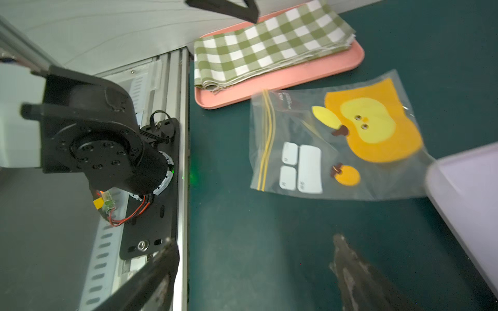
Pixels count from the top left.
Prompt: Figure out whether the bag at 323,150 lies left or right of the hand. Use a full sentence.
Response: Aligning the TCP with the bag at 323,150 requires a shift to the right.

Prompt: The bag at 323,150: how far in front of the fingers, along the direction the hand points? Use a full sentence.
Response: Along where the gripper points, the separation between its tips and the bag at 323,150 is 6.1 inches.

